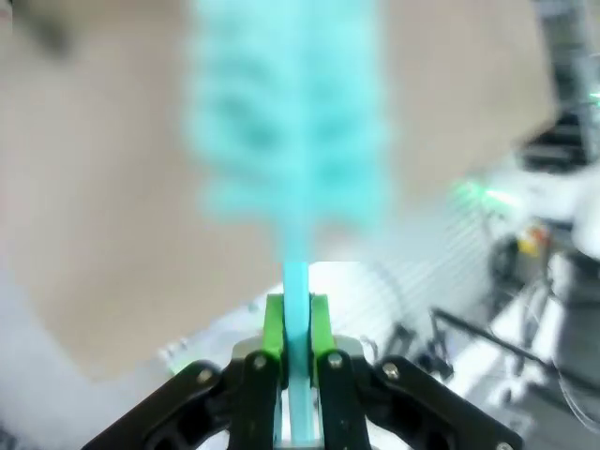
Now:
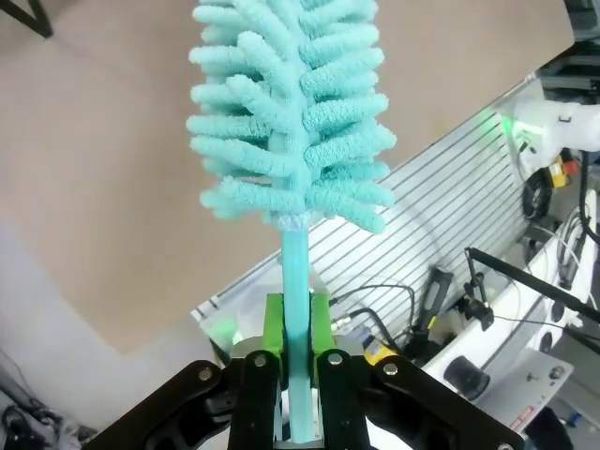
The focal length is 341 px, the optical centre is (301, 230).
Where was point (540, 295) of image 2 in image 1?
[499, 354]
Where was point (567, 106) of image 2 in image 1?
[537, 174]
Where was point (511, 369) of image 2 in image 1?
hidden
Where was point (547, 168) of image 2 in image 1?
[514, 233]
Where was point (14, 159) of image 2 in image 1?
[11, 174]
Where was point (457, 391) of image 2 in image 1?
hidden
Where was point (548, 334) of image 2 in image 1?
[508, 390]
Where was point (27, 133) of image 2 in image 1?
[28, 150]
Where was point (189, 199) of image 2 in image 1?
[177, 240]
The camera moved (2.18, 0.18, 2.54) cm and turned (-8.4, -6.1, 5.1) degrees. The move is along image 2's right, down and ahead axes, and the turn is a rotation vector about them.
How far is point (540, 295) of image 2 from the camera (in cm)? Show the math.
Same point in image 1: (499, 354)
Lens distortion: too large to triangulate
Depth by eye ≈ 86.2 cm
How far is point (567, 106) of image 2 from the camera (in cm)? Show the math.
Same point in image 1: (537, 174)
Lens distortion: too large to triangulate
Depth by eye ≈ 58.9 cm
